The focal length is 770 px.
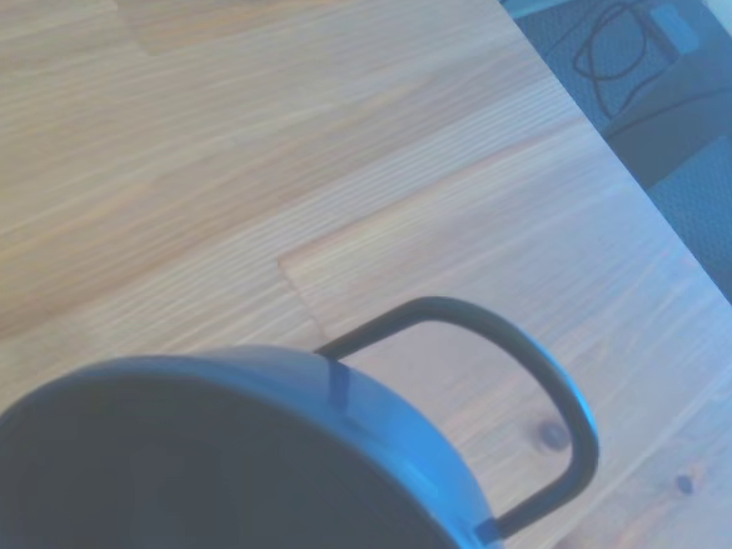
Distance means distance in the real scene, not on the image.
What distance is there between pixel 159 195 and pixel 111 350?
61 millimetres

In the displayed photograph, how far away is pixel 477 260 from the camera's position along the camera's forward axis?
0.315 meters

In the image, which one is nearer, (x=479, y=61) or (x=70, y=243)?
(x=70, y=243)

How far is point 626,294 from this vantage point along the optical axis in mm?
338

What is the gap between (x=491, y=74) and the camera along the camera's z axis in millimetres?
366

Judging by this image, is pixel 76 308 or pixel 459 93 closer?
pixel 76 308

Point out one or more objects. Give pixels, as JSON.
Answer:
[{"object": "floor", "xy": [633, 51]}]

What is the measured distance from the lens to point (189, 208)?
0.277 metres

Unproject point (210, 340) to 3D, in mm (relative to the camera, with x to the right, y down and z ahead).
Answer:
(-52, 22, 259)

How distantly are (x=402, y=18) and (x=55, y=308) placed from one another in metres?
0.209

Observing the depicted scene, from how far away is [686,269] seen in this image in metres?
0.357

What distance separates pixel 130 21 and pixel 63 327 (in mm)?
130

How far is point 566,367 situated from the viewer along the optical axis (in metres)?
0.308

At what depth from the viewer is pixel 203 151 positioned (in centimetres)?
28.9

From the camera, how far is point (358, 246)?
29.7 centimetres

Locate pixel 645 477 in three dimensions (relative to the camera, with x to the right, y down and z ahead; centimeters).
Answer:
(10.7, 7.8, 30.0)

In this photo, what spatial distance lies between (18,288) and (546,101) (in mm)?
250
